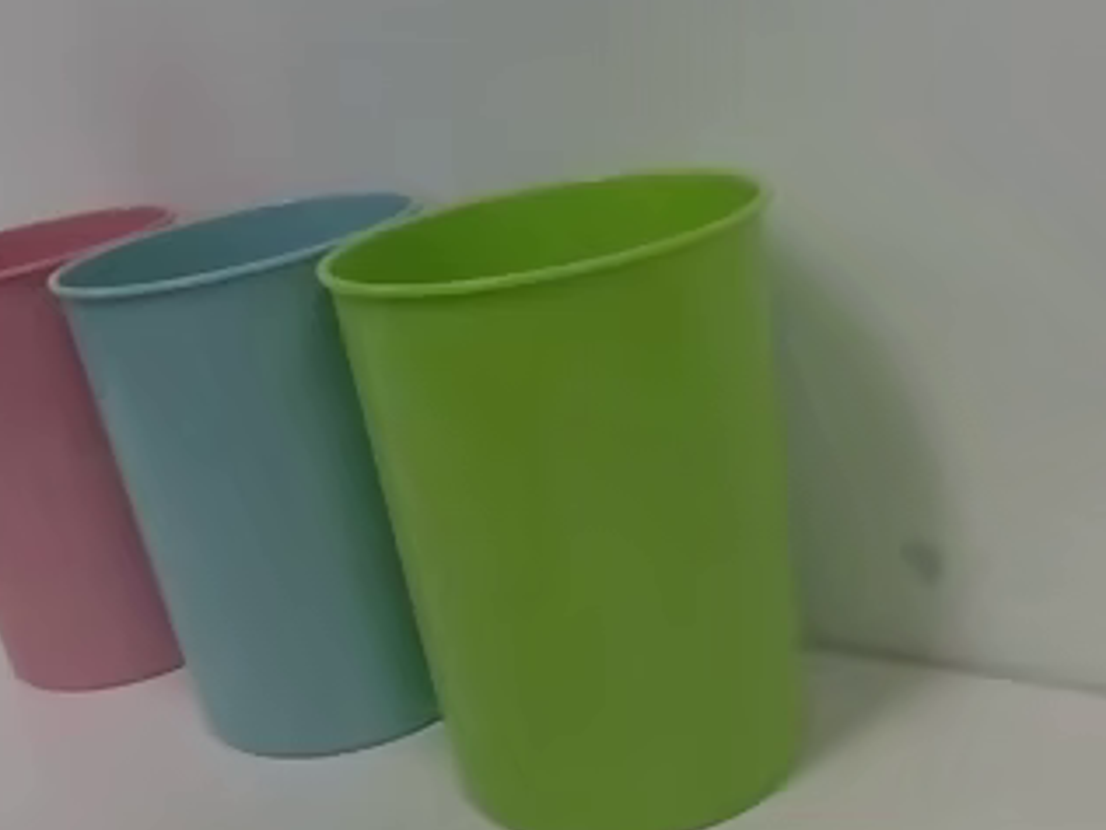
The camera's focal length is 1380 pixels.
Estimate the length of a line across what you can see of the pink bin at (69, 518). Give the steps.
Real size ≈ 25.9 cm
Opposite edges: (12, 230), (103, 684)
Apparent size = √((103 − 12)² + (684 − 230)²) = 463 px
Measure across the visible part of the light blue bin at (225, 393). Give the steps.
Real size ≈ 26.6 cm
Opposite edges: (226, 214), (333, 750)
Apparent size = √((333 − 226)² + (750 − 214)²) = 547 px
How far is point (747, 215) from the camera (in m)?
0.457
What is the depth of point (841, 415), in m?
0.583
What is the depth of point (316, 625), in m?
0.601
